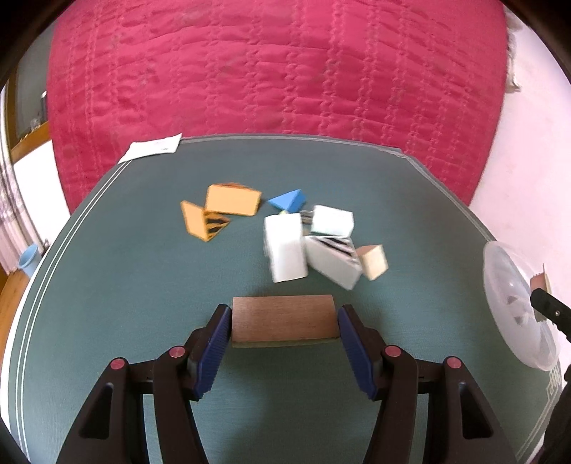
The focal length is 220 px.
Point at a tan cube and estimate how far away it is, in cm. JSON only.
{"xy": [373, 261], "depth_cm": 20.5}
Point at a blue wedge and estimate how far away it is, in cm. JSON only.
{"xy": [287, 201], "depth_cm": 23.7}
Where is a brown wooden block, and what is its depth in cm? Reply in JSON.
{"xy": [284, 321], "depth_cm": 11.0}
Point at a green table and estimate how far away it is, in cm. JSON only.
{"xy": [107, 286], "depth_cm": 16.2}
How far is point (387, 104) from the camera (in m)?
0.486
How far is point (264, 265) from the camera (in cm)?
20.6
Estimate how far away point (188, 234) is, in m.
0.225
